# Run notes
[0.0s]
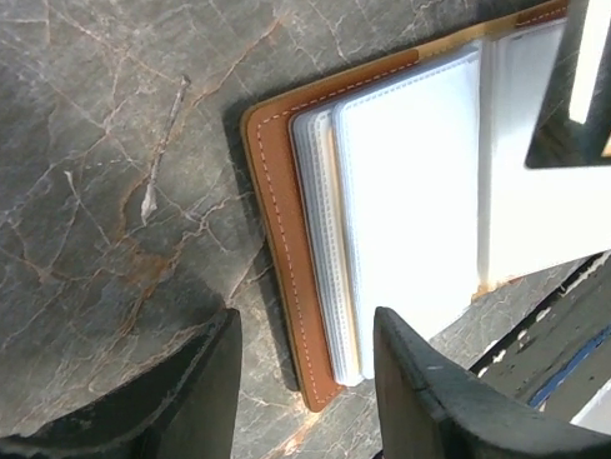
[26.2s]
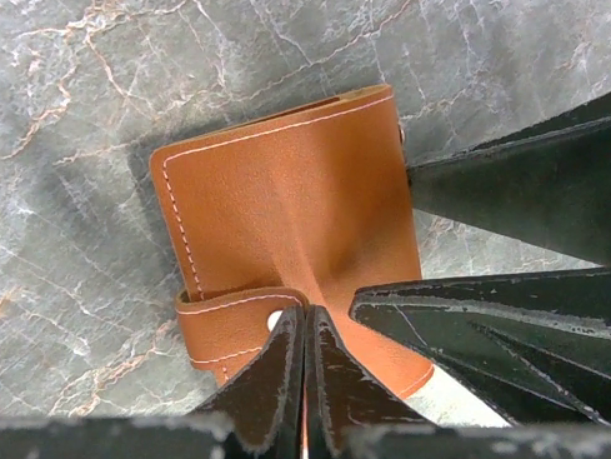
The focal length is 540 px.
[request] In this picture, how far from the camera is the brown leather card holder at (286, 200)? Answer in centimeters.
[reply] 15.1 centimetres
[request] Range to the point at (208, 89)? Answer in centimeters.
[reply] 15.4 centimetres
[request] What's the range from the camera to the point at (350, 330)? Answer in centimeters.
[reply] 17.1 centimetres
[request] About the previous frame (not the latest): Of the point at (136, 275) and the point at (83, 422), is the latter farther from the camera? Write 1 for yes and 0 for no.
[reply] 0
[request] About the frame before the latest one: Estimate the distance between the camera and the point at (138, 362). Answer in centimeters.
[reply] 14.0 centimetres
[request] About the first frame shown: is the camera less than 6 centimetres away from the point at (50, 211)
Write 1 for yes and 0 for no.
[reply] 0
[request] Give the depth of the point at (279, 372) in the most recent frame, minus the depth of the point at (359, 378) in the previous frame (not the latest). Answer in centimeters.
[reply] -7.9 centimetres
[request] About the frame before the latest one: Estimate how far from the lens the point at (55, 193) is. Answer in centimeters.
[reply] 11.4 centimetres
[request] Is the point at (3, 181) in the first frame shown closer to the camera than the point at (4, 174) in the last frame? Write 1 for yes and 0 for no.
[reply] 1
